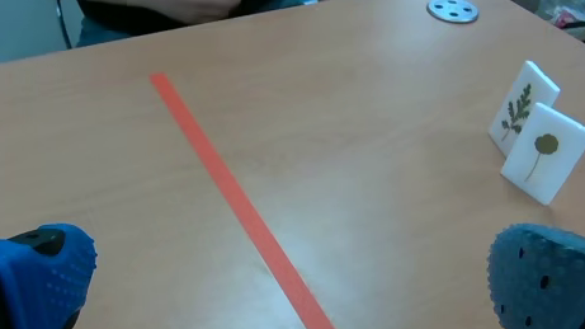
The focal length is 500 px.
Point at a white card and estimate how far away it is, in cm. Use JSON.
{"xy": [551, 142], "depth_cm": 44.1}
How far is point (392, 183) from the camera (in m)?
0.480
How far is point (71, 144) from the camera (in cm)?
49.4
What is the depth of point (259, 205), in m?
0.455
